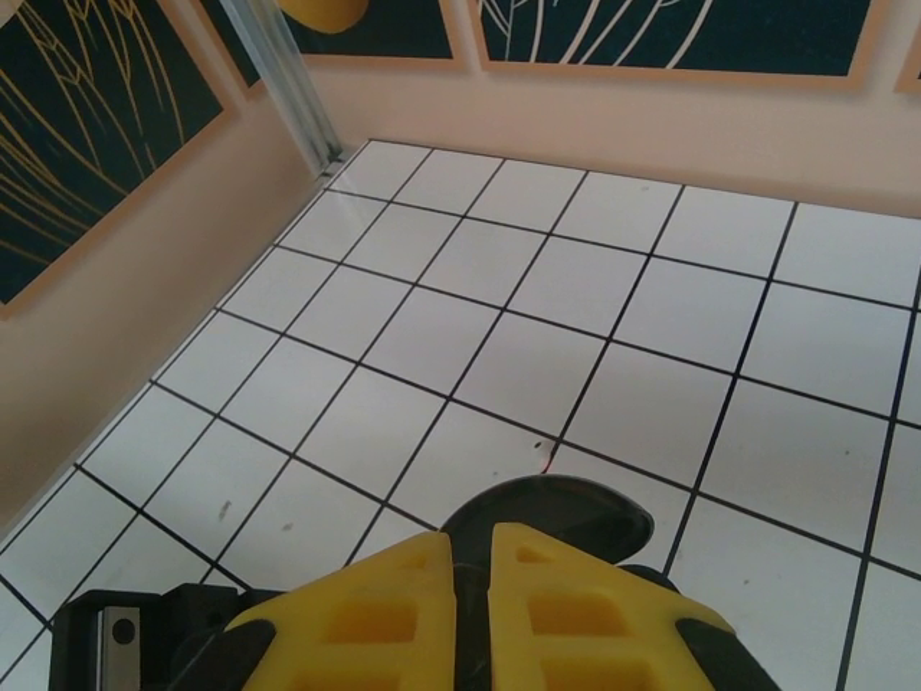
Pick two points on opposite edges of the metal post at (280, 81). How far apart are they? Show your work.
True span ≈ 5.3 cm
Edges: (267, 89), (305, 68)
Apparent span = sqrt((305 - 267)^2 + (89 - 68)^2) = 43 px
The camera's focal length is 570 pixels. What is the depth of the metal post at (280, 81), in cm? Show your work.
Depth = focal length * true span / apparent span = 570 * 5.3 / 43 = 70.3 cm
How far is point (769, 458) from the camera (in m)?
0.384
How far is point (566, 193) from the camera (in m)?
0.589
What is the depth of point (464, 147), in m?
0.673
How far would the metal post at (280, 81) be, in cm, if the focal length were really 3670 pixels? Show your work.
Depth = focal length * true span / apparent span = 3670 * 5.3 / 43 = 452.3 cm
